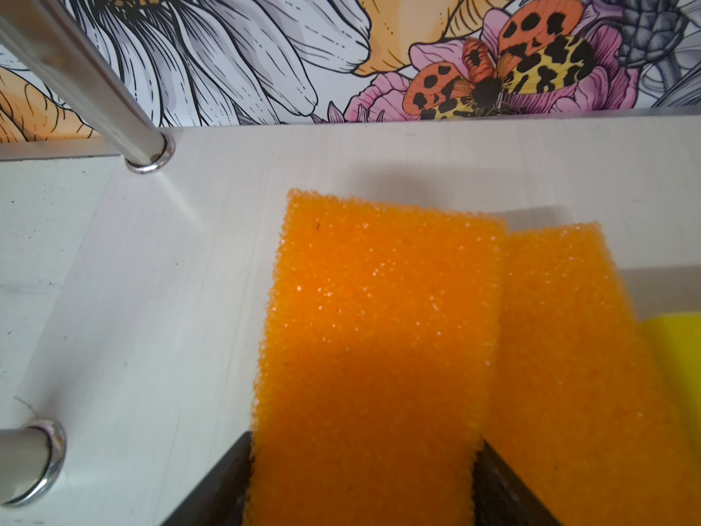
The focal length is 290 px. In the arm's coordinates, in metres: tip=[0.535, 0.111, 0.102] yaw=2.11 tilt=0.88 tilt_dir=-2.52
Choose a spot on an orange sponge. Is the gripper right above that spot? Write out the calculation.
Orange sponge: pixel (375, 318)
Going straight down, the gripper lands at: (368, 437)
Error right in the image ~ 0.006 m
Error up in the image ~ 0.033 m
Image right, in the arm's axes = (cos(yaw), sin(yaw)) = (cos(2.11), sin(2.11)) = (-0.513, 0.858)
Image up, in the arm's axes = (-sin(yaw), cos(yaw)) = (-0.858, -0.513)
Move = error right * image right + error up * image up = 0.006 * (-0.513, 0.858) + 0.033 * (-0.858, -0.513) = (-0.031, -0.012) m
New position = tip + move = (0.535, 0.111) + (-0.031, -0.012) = (0.504, 0.099) m
Length of the move = sqrt((-0.031)**2 + (-0.012)**2) = 0.033 m
Lined up (within 0.02 m)? 0.033 >= 0.02, so no
